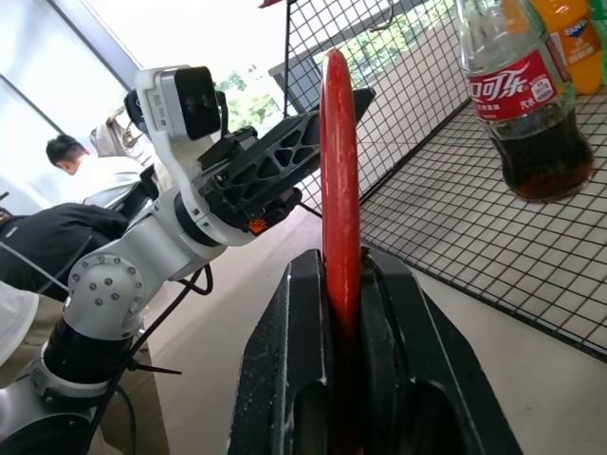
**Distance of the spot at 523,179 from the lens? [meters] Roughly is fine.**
Around 0.26 m

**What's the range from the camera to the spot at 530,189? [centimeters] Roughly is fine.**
Around 26 cm

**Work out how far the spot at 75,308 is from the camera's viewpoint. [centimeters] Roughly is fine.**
Around 26 cm

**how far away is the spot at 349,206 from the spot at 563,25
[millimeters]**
Around 328 mm

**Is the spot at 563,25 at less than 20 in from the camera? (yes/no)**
Yes

